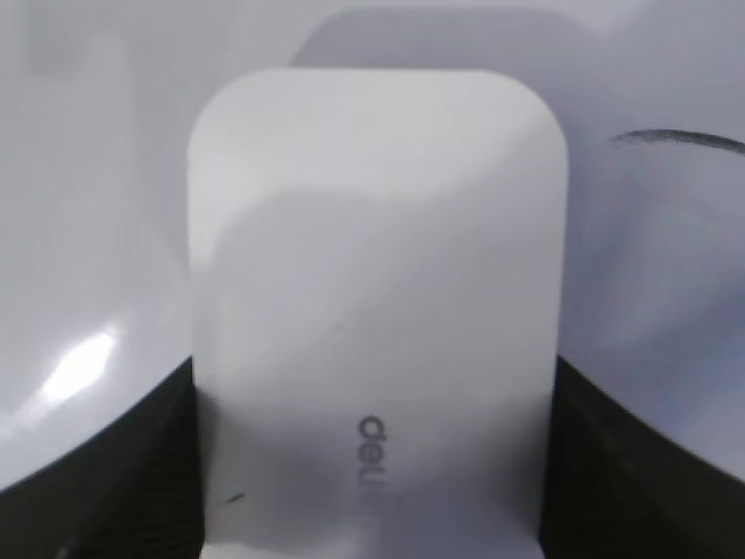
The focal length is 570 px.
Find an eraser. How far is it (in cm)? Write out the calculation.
Location: (374, 268)
Edges: (194, 313), (558, 313)
Size in the image = 558 − 194 = 364 px
True size ≈ 5.7 cm
Distance = focal length × true size / size in the image = 570 × 5.7 / 364 = 8.9 cm
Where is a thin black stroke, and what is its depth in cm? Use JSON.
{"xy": [680, 140], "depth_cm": 12.8}
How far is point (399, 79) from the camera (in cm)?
8.2
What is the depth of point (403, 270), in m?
0.087
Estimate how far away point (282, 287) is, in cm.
8.8
